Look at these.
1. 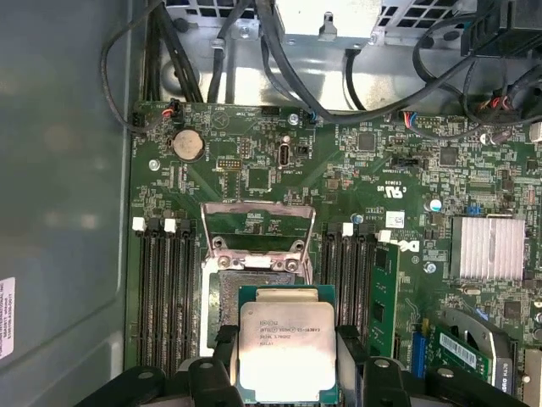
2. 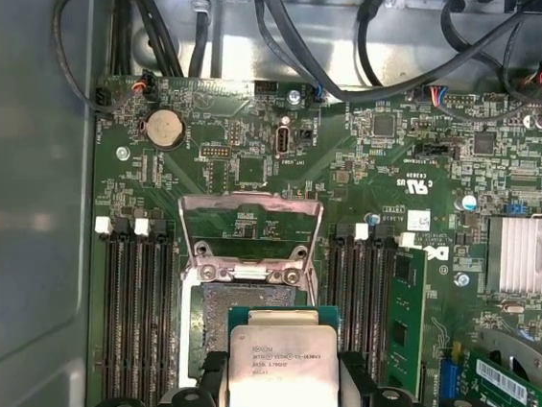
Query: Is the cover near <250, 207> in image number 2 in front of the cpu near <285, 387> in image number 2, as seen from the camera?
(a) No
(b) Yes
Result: (a) No
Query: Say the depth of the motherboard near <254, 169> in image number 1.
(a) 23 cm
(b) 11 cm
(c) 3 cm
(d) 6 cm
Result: (a) 23 cm
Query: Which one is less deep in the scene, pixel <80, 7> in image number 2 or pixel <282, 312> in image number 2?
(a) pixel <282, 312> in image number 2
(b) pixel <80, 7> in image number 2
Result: (a) pixel <282, 312> in image number 2
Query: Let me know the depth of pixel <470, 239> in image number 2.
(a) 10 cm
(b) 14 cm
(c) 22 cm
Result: (c) 22 cm
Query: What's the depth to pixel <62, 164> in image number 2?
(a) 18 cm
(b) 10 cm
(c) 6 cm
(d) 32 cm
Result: (a) 18 cm
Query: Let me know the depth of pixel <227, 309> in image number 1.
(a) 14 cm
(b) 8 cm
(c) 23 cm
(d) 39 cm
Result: (c) 23 cm
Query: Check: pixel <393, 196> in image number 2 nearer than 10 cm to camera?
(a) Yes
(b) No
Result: (b) No
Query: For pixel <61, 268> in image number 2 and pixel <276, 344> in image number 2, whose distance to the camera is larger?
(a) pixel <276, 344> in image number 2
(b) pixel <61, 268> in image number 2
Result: (b) pixel <61, 268> in image number 2
